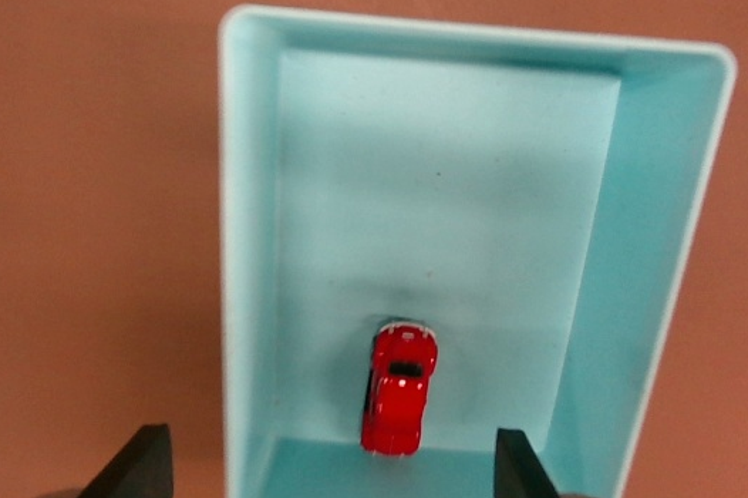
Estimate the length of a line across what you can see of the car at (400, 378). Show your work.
Real size ≈ 10.3 cm
Edge pixels: (388, 455), (410, 321)
Size in the image = √((410 − 388)² + (455 − 321)²) = 136 px
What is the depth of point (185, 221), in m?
0.382
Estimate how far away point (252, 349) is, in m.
0.346
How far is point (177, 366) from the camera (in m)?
0.414
